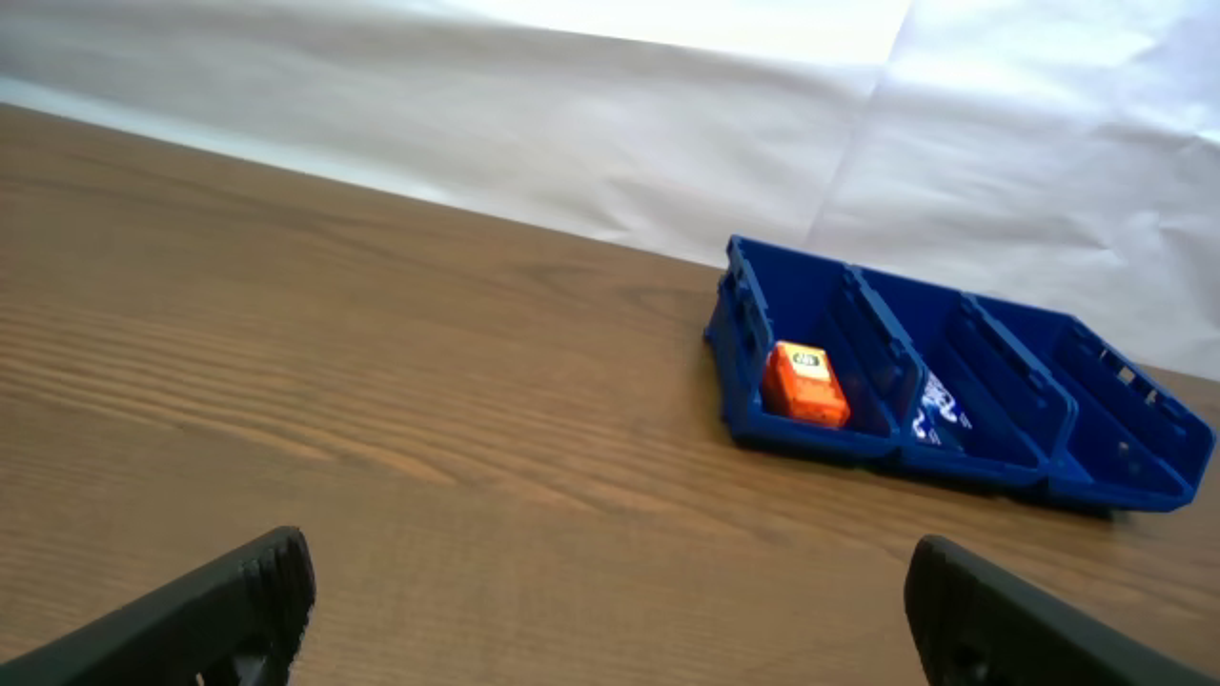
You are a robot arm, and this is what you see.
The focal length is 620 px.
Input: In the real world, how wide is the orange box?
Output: 48 mm.
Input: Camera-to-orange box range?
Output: 390 mm.
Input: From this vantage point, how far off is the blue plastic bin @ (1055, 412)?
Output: 381 mm.
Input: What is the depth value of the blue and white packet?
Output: 418 mm.
